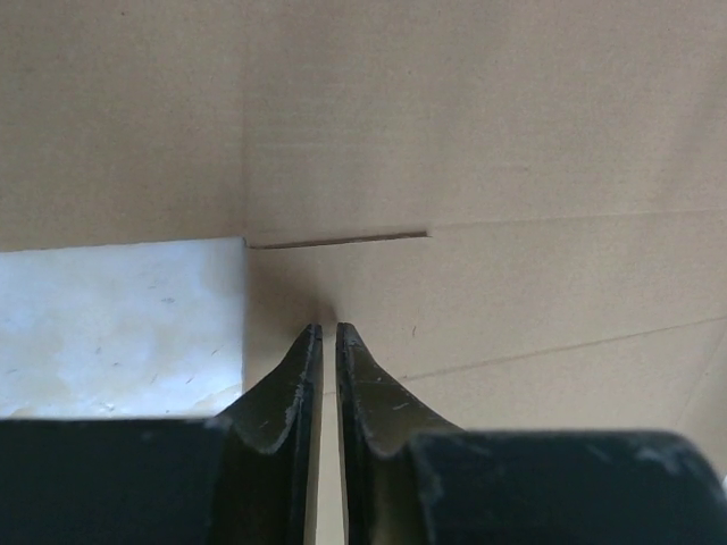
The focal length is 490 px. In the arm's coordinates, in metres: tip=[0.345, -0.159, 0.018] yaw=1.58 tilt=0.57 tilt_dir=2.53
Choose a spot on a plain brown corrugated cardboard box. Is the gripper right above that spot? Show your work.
Plain brown corrugated cardboard box: at (529, 158)
Going straight down, the gripper lands at: (321, 327)
Error right in the picture ~ 0.068 m
Error up in the picture ~ 0.048 m
Picture right, in the arm's axes = (cos(yaw), sin(yaw)) = (cos(1.58), sin(1.58)) = (-0.009, 1.000)
Picture up, in the arm's axes = (-sin(yaw), cos(yaw)) = (-1.000, -0.009)
Move = error right * picture right + error up * picture up = 0.068 * (-0.009, 1.000) + 0.048 * (-1.000, -0.009) = (-0.049, 0.068) m
Target = tip + move = (0.345, -0.159) + (-0.049, 0.068) = (0.296, -0.091) m
Length of the move = sqrt((-0.049)**2 + 0.068**2) = 0.084 m
Lined up (within 0.02 m)? 0.084 >= 0.02, so no
